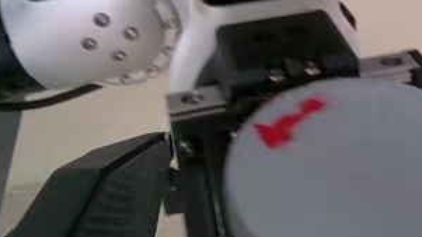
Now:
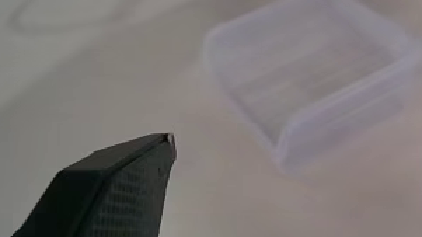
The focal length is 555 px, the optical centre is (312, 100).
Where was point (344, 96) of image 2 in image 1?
out of view
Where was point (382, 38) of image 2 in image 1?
out of view
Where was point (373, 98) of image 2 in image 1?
out of view
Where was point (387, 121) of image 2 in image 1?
out of view
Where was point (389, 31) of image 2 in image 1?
out of view
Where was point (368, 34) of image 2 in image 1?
out of view
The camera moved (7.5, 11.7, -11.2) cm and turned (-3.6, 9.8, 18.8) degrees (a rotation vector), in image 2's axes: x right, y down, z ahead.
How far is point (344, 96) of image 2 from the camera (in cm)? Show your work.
Same point in image 1: out of view, so can't triangulate
Depth ≈ 30.0 cm
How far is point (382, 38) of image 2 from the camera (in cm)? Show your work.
Same point in image 1: out of view, so can't triangulate
Depth ≈ 38.5 cm
